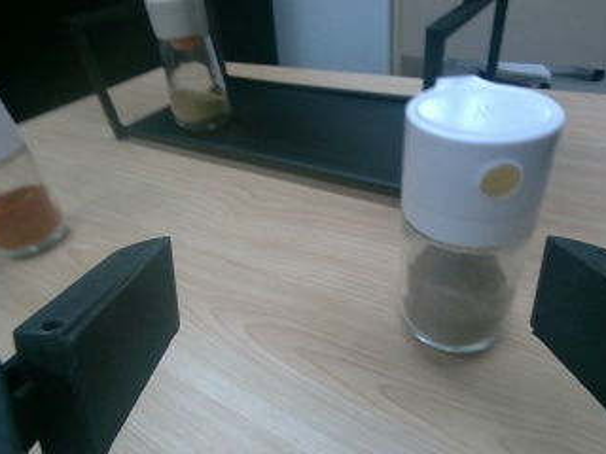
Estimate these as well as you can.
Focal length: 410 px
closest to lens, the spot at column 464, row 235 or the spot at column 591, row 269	the spot at column 591, row 269
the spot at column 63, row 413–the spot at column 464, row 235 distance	172 millimeters
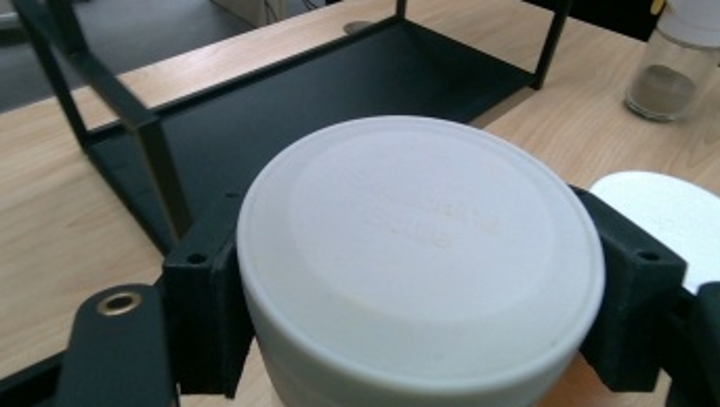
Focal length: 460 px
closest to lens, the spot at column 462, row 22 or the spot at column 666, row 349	the spot at column 666, row 349
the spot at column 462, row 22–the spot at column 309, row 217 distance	671 millimeters
